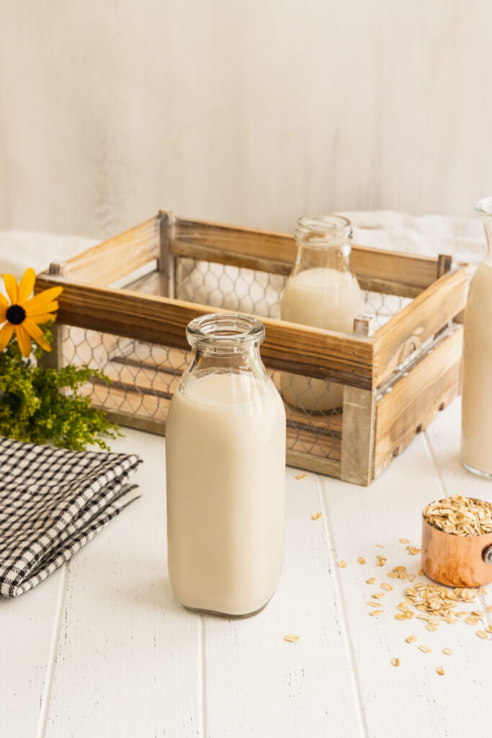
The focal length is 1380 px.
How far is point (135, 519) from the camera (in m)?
1.09
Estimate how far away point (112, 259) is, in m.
1.30
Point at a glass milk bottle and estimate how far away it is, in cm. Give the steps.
Location: (225, 470)
Edge pixels: (223, 615), (225, 313)
Size in the image = sqrt((225 - 223)**2 + (615 - 313)**2) = 302 px
True size ~ 20.4 cm
Distance from the camera = focal length * true size / size in the image = 1380 * 20.4 / 302 = 93.2 cm
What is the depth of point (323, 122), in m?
1.67
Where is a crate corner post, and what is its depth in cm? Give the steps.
Location: (358, 424)
Edge pixels: (356, 483), (362, 315)
Size in the image = sqrt((362 - 356)**2 + (483 - 315)**2) = 168 px
True size ~ 13.7 cm
Distance from the camera = focal length * true size / size in the image = 1380 * 13.7 / 168 = 112.5 cm
